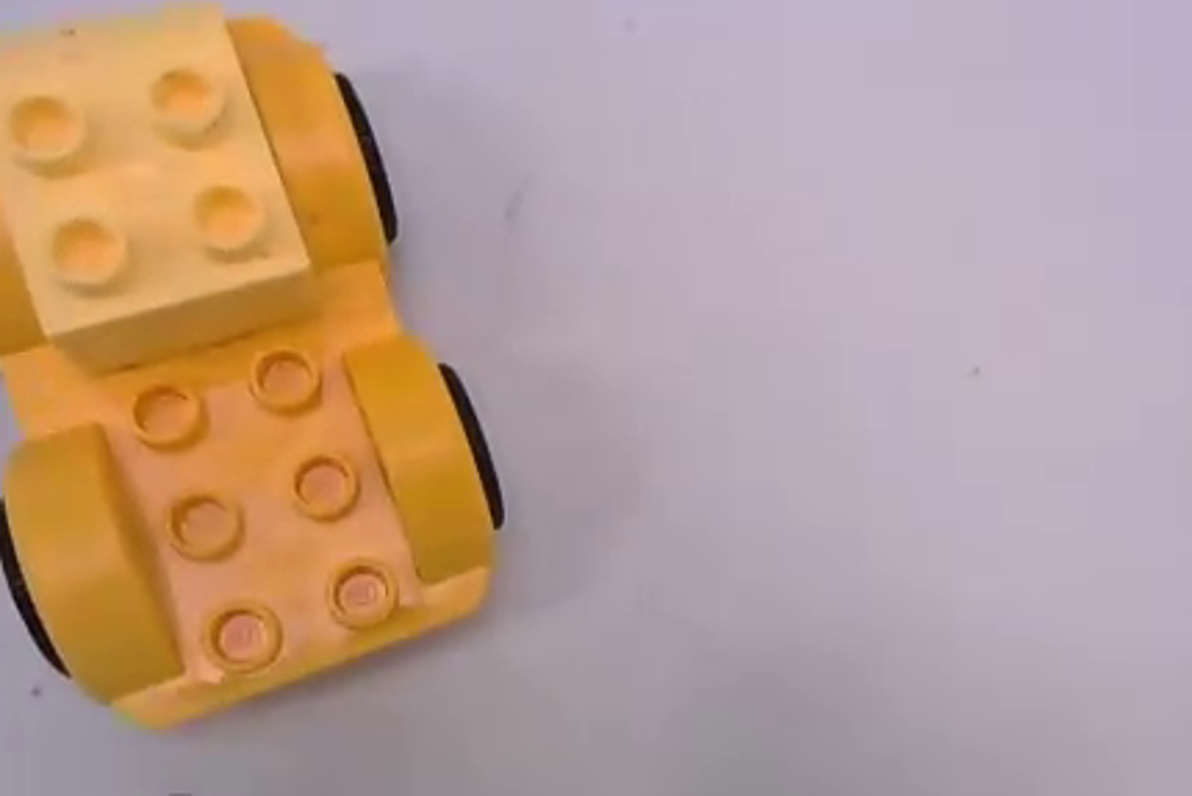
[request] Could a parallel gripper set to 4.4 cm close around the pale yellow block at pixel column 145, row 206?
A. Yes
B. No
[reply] A
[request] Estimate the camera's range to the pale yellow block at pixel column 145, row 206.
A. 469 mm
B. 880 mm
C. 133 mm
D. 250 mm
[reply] C
